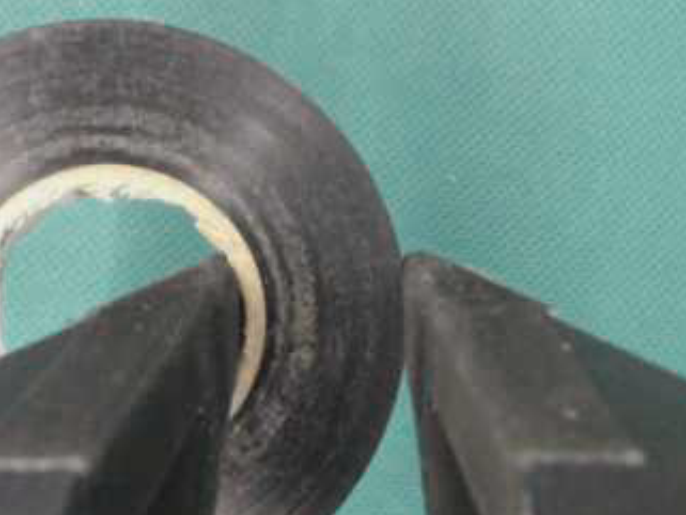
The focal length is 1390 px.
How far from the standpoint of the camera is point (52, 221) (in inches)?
8.73

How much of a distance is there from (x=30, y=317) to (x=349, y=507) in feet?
0.198

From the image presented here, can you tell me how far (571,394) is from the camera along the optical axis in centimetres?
10.1

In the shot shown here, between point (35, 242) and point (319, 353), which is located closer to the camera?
point (319, 353)

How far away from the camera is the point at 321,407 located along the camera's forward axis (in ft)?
0.531

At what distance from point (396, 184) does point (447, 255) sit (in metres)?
0.015

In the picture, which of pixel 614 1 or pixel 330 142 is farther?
pixel 614 1

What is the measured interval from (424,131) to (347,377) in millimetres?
81

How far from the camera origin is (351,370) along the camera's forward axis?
0.531ft

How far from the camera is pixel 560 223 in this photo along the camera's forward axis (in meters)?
0.237

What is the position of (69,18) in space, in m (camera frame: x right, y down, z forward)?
(-0.044, -0.039, 0.225)

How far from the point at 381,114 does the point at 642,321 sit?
0.057 meters

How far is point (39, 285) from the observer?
221 mm

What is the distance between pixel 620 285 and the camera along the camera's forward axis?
0.782 feet

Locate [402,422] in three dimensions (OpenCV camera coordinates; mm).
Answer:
(10, 27, 231)

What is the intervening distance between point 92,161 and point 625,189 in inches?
4.41

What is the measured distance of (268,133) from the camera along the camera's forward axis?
16.0cm

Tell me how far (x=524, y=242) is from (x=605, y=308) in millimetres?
18

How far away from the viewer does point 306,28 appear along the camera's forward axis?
0.758 feet

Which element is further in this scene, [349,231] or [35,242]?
[35,242]

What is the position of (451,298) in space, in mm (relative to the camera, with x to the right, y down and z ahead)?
(11, 4, 136)
